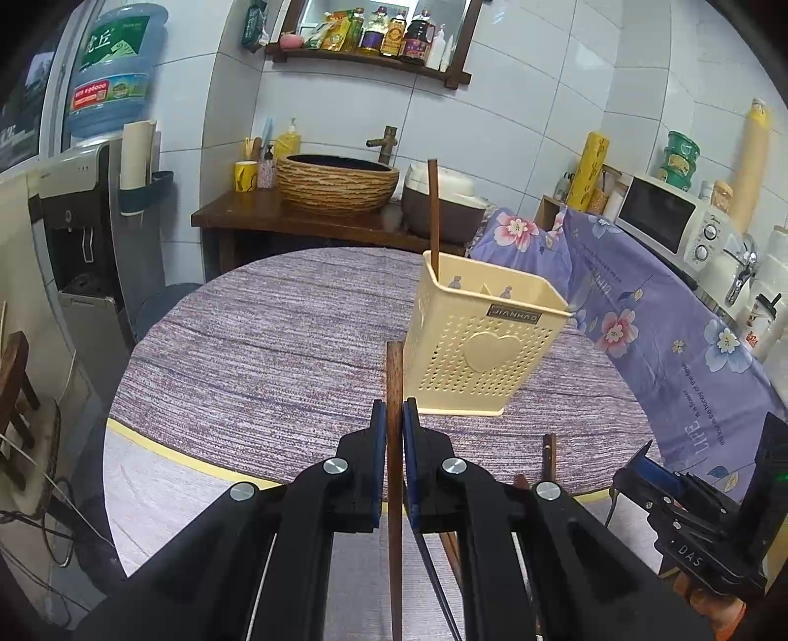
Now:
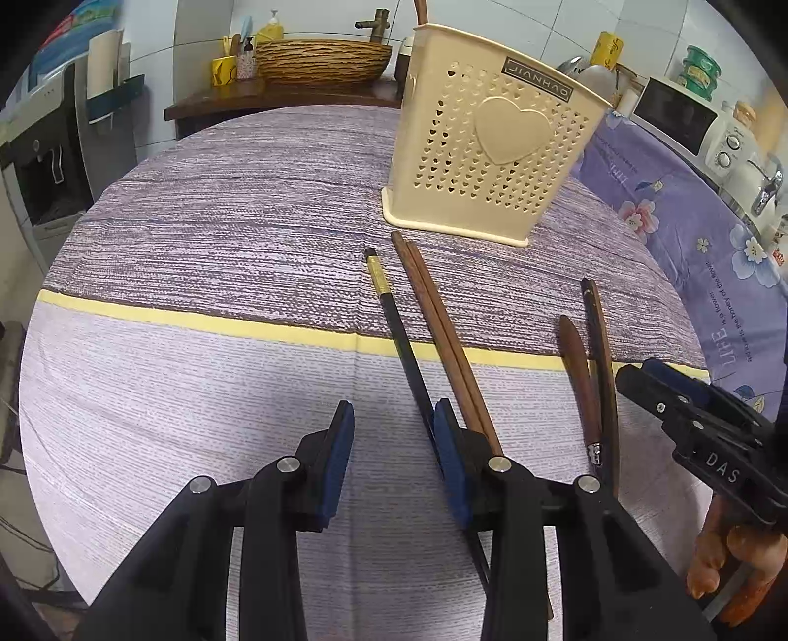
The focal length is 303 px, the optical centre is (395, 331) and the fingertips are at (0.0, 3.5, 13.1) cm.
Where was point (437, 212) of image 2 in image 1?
[434, 402]
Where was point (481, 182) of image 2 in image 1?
[467, 383]
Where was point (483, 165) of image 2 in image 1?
[469, 373]
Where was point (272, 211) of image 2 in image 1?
[313, 396]
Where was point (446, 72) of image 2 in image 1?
[445, 322]
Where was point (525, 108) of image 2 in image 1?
[502, 335]
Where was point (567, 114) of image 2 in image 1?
[535, 331]
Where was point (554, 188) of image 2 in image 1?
[523, 375]
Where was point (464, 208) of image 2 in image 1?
[454, 398]
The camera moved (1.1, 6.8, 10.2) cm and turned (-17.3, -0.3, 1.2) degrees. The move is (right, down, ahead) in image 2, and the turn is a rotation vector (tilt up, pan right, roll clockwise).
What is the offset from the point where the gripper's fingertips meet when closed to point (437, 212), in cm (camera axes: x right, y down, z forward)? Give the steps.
Match in image 1: (434, 402)
Lens distortion: too large to triangulate
Estimated depth: about 21.6 cm
Right of the camera: about 3.2 cm
Down from the camera: about -9.0 cm
From the fingertips = (right, down, depth) - fingertips = (3.2, -9.0, 21.6) - (0.0, 3.5, 13.1) = (3.2, -12.5, 8.5) cm
Between the fingers? no
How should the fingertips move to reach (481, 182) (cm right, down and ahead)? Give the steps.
Match in image 1: (467, 383)
Lens distortion: too large to triangulate
Estimated depth: about 19.3 cm
Right of the camera: about 6.2 cm
Down from the camera: about -10.7 cm
From the fingertips = (right, down, depth) - fingertips = (6.2, -10.7, 19.3) - (0.0, 3.5, 13.1) = (6.2, -14.2, 6.2) cm
Between the fingers? no
